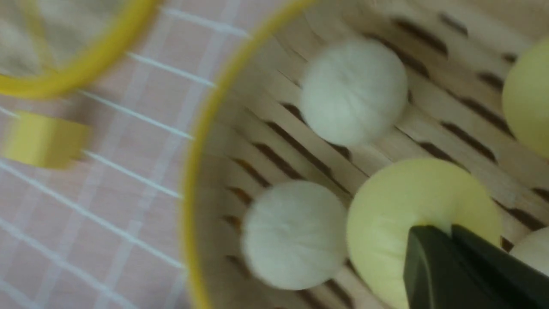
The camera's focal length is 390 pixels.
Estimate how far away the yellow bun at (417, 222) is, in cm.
11.5
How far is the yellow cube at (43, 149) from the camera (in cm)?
26.0
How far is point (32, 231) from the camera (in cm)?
29.5
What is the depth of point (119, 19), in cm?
26.2
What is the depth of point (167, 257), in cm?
25.3
